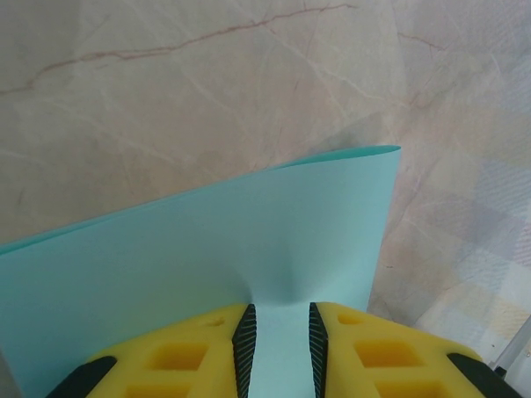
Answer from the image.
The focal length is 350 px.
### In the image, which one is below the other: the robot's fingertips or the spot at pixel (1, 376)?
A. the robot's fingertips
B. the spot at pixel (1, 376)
B

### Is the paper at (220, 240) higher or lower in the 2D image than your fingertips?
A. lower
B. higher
B

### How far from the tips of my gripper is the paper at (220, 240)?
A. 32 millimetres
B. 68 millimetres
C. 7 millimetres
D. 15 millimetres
A

